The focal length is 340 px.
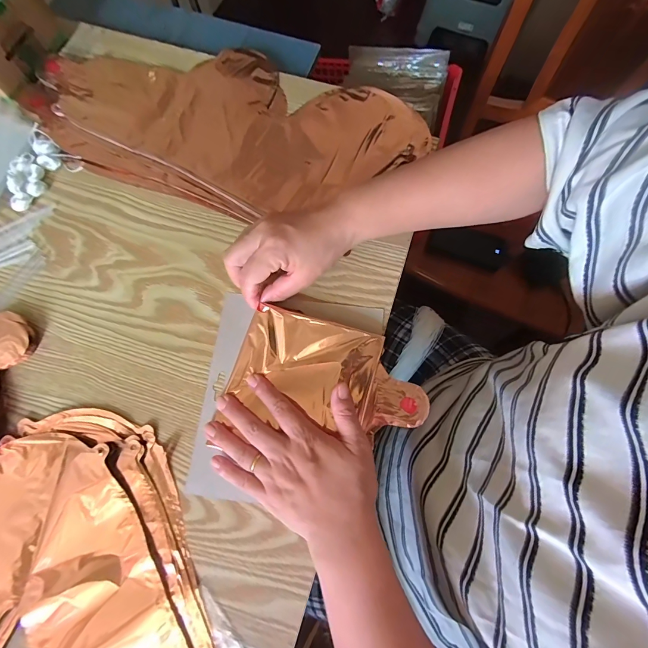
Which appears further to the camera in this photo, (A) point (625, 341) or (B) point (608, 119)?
(B) point (608, 119)

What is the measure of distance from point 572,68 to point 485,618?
107.3cm

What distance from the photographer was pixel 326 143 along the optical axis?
0.41 m

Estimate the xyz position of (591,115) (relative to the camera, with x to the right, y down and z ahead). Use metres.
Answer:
(0.195, -0.152, 0.249)

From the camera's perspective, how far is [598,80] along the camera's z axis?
2.660 ft

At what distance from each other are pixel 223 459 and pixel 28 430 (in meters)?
0.19

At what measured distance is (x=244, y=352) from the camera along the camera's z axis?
333 mm

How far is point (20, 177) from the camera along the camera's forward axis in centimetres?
38.8

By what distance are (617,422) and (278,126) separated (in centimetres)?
43.2

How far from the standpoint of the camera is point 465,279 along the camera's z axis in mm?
722

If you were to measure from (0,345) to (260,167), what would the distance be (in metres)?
0.32

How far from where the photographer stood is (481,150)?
0.29 meters

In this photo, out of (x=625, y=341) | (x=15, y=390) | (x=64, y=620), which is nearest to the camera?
(x=625, y=341)

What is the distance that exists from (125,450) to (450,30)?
1.94 meters

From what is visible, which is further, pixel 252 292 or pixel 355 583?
pixel 252 292

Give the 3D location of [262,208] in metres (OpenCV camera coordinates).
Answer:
(-0.069, -0.130, 0.382)

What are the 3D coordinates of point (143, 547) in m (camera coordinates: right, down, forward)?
(-0.154, 0.190, 0.290)

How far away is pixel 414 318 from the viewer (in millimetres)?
564

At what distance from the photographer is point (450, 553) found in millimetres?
272

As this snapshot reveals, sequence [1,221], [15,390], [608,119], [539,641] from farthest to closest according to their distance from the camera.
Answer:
[1,221]
[15,390]
[608,119]
[539,641]

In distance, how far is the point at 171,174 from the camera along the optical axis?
397mm

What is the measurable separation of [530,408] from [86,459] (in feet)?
1.22

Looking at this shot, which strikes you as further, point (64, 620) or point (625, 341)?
point (64, 620)
